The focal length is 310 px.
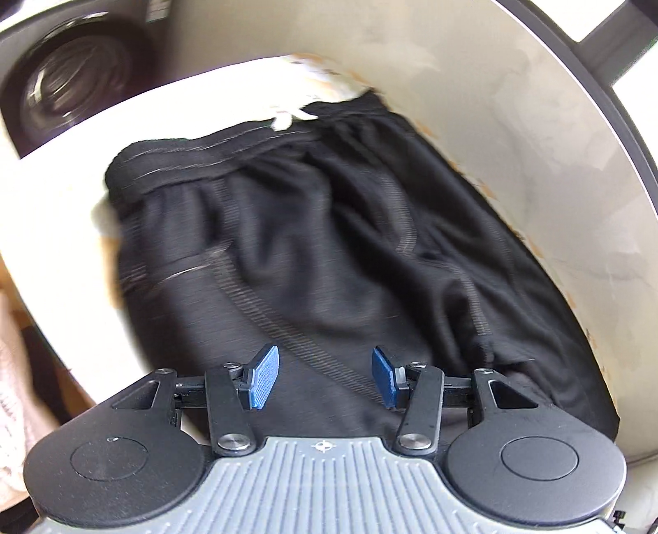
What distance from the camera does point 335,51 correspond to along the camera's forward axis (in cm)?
48.9

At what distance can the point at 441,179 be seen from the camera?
1.174ft

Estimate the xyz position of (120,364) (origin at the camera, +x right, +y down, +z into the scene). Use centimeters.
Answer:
(-14.9, 6.2, 17.3)

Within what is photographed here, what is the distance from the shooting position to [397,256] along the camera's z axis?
0.280 metres

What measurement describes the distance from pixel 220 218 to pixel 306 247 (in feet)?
0.247

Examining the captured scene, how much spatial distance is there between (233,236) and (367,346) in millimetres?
141

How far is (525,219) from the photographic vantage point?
0.558 meters

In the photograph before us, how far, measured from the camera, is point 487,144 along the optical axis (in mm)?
500

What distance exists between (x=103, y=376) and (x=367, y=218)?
0.268 metres

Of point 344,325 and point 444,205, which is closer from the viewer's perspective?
point 344,325

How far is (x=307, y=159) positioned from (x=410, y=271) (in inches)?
5.94

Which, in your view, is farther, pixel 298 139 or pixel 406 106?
pixel 406 106

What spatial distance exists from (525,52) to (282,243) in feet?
1.660

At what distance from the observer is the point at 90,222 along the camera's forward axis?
0.659 ft

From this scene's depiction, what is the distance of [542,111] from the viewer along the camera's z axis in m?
0.390

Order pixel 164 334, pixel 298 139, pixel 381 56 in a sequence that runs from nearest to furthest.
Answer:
pixel 164 334 < pixel 298 139 < pixel 381 56

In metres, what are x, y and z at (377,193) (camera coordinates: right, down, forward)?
(0.046, -0.086, 0.304)

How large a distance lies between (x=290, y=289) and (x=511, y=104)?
0.509 metres

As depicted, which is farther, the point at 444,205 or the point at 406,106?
the point at 406,106

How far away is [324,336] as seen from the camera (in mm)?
236

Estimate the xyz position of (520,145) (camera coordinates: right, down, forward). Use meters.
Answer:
(0.357, -0.250, 0.464)

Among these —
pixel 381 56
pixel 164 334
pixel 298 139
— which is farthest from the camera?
pixel 381 56

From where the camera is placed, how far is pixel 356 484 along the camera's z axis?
0.157ft
